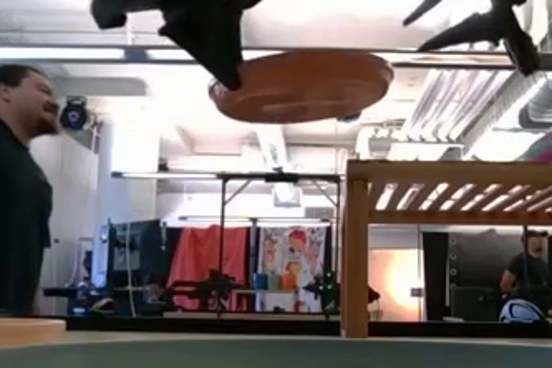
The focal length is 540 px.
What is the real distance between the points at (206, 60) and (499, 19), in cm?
28.5
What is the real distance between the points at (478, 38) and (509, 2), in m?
0.04
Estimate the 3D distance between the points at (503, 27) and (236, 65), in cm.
26.5
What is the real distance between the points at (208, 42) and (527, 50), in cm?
30.1
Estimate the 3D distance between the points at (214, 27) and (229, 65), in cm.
3.2
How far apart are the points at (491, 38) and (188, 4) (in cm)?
28.4
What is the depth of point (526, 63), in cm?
52.6
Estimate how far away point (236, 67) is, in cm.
47.0
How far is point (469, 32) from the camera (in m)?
0.52
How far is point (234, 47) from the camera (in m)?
0.47
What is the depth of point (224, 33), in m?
0.46
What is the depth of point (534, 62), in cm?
52.4
